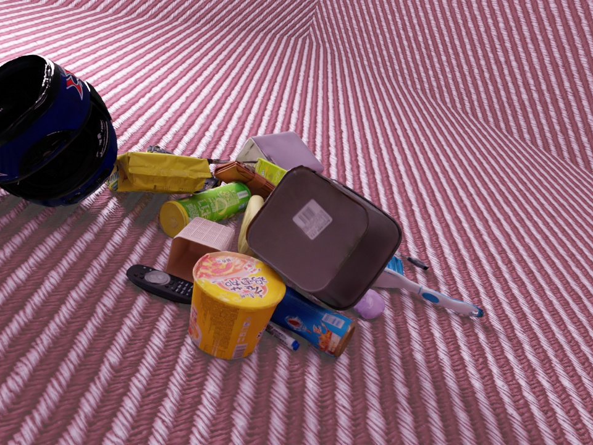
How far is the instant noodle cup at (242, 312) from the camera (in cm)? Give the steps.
Edge pixels: (234, 252), (234, 359)
Physical span across the view ≈ 15.9 cm
Span in the image = 359 - 252 = 107 px
Focal length ≈ 570 px
Distance from the camera = focal length · physical span / span in the image = 570 · 15.9 / 107 = 84.7 cm
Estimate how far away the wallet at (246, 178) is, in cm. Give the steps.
Edge pixels: (217, 165), (272, 191)
Physical span across the view ≈ 13.2 cm
Span in the image = √((272 - 217)² + (191 - 165)²) = 61 px
Distance from the camera = focal length · physical span / span in the image = 570 · 13.2 / 61 = 123.3 cm
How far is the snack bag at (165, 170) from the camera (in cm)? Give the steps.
Edge pixels: (112, 172), (211, 176)
Physical span across the view ≈ 19.8 cm
Span in the image = √((211 - 112)² + (176 - 172)²) = 99 px
Distance from the camera = focal length · physical span / span in the image = 570 · 19.8 / 99 = 114.0 cm
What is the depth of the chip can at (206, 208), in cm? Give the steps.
Edge pixels: (159, 223), (250, 192)
Physical span across the view ≈ 19.3 cm
Span in the image = √((250 - 159)² + (223 - 192)²) = 96 px
Distance from the camera = focal length · physical span / span in the image = 570 · 19.3 / 96 = 114.6 cm
